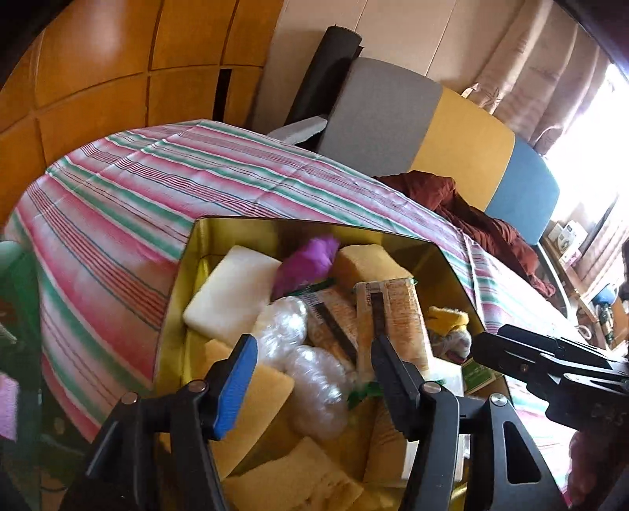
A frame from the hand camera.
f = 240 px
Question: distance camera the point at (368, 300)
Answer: About 0.19 m from the camera.

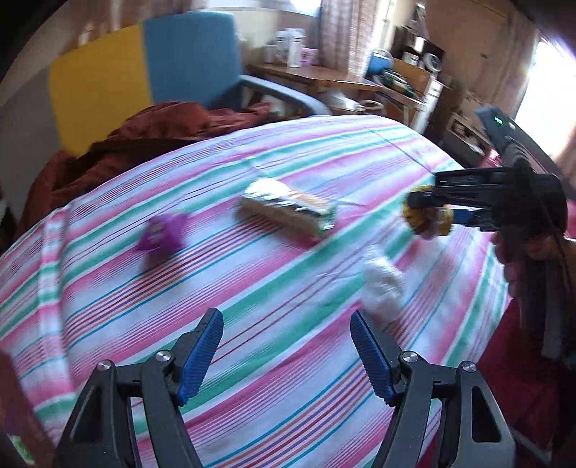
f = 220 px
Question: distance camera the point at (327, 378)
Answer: About 0.15 m from the camera.

